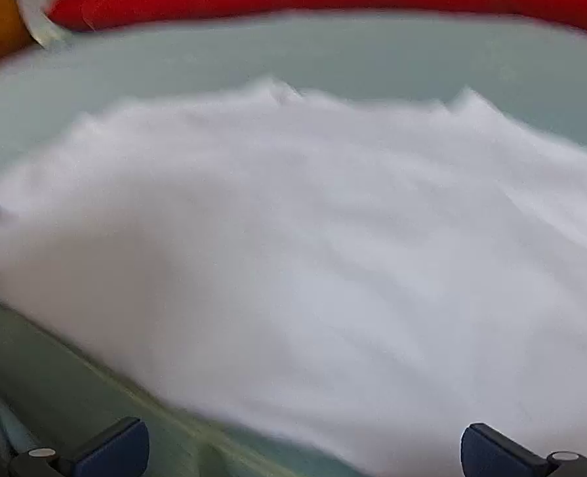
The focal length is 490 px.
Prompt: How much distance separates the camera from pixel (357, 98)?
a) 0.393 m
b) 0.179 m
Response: a

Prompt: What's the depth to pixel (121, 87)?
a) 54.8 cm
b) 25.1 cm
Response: a

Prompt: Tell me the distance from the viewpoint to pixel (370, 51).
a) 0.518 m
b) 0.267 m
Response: a

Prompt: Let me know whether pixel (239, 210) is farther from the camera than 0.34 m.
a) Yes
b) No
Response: b

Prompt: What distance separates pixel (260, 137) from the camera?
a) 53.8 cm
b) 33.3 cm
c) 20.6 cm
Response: b

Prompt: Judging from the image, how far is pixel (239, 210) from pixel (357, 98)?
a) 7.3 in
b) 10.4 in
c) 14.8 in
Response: a

